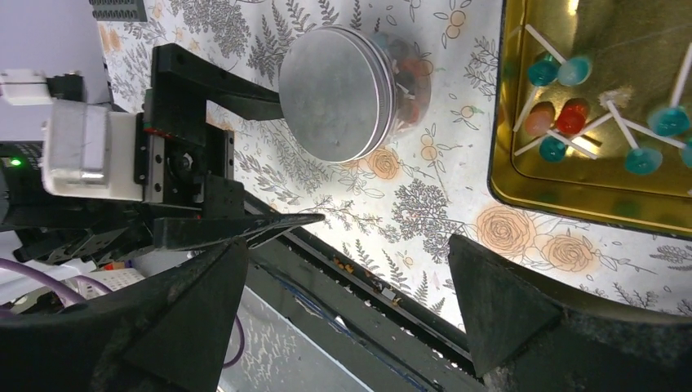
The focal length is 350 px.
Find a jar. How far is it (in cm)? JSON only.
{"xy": [354, 77], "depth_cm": 20.2}
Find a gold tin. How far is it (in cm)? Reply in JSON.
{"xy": [632, 34], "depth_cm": 17.2}
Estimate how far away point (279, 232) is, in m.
0.303
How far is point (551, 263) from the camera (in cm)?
24.0
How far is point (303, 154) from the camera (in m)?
0.348
